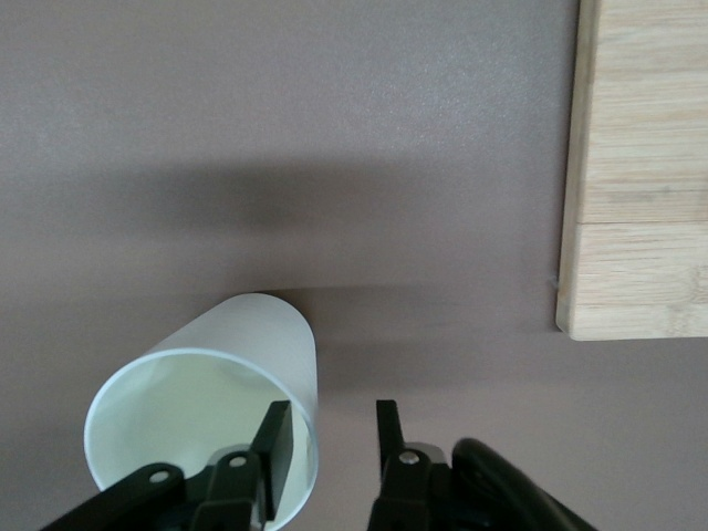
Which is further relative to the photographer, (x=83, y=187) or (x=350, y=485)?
(x=350, y=485)

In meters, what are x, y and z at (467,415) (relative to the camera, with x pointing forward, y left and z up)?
(0.223, -0.058, -0.077)

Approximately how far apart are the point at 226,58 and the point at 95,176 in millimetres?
80

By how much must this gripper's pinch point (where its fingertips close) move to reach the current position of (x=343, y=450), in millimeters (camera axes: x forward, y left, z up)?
(66, -4, -39)

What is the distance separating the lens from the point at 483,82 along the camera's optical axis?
0.589 ft

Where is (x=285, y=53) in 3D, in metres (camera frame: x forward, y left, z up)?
(0.177, 0.029, 0.089)

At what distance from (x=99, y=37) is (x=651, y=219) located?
0.24 m

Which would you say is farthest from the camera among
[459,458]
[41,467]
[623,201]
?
[41,467]

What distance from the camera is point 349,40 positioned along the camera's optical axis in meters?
0.18

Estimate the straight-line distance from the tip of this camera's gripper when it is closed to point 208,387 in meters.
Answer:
0.07

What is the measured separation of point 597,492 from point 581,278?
135 mm

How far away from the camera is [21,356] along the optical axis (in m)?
0.22

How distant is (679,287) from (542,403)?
3.31 inches

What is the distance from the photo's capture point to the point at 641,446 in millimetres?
227

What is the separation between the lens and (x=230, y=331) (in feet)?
0.49

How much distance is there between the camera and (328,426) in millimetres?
226

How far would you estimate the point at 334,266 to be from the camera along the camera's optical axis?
0.662ft

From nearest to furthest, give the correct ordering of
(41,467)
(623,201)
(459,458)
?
(459,458) < (623,201) < (41,467)

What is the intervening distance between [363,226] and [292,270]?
0.130 ft

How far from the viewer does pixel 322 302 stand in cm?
20.7

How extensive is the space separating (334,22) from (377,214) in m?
0.08

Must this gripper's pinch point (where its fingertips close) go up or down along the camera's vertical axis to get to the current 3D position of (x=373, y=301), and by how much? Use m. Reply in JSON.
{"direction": "up", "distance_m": 0.043}

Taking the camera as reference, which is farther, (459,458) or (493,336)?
(493,336)

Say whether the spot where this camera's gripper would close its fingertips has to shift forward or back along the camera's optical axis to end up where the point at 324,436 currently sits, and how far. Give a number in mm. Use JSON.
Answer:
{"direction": "forward", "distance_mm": 64}

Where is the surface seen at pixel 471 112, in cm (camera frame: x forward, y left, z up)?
(18.3, -4.9, 6.6)

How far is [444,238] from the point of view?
0.20 metres
